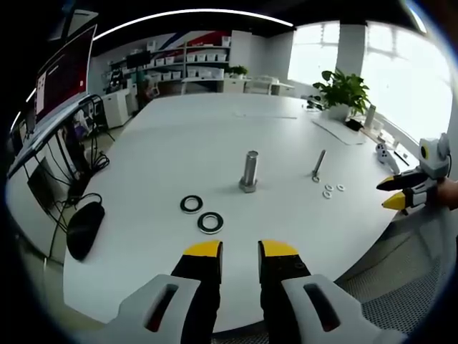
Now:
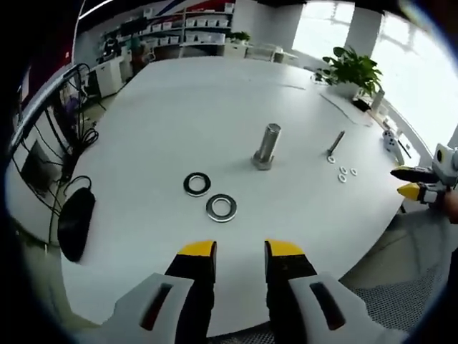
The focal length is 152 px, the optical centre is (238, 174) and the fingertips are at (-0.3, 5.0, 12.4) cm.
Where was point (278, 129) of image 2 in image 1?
[256, 155]
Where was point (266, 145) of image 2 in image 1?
[248, 170]
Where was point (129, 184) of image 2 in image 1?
[134, 203]
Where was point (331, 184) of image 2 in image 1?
[316, 201]
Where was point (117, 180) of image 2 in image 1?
[124, 199]
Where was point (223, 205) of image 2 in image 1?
[212, 220]
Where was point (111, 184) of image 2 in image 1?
[119, 203]
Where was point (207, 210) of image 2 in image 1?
[199, 224]
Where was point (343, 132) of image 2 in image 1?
[325, 150]
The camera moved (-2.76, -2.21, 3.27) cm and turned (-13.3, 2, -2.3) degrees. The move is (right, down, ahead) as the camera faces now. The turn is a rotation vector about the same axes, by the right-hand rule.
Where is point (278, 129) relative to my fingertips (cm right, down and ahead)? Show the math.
In image 1: (256, 155)
Lens distortion: too large to triangulate
Estimated depth: about 17.7 cm
Right of the camera: about 5.0 cm
Down from the camera: about -5.6 cm
Offset = (right, down, depth) - fingertips = (5.0, -5.6, 17.7) - (-0.3, 5.0, 12.4) = (5.3, -10.6, 5.3) cm
Between the fingers? no
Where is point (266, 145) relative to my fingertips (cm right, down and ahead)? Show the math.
In image 1: (248, 170)
Lens distortion: small
With the camera's turn undone = (248, 170) rotated by (13.3, -2, 2.3) degrees = (244, 134)
Disparity in x = 244 - 266 = -22 px
Pixels from centre = 244 - 238 = 6 px
Depth = (focal length * move right - pixels from centre * move ahead) / disparity = (152 * (-2.76) - 6 * 3.27) / (-22) = (-419.52 - 19.62) / (-22) = -439.14 / (-22) = 20.0 cm
Right of the camera: about 3.8 cm
Down from the camera: about -4.0 cm
Offset = (right, down, depth) - fingertips = (3.8, -4.0, 20.0) - (-0.3, 5.0, 12.4) = (4.1, -9.0, 7.6) cm
Between the fingers? no
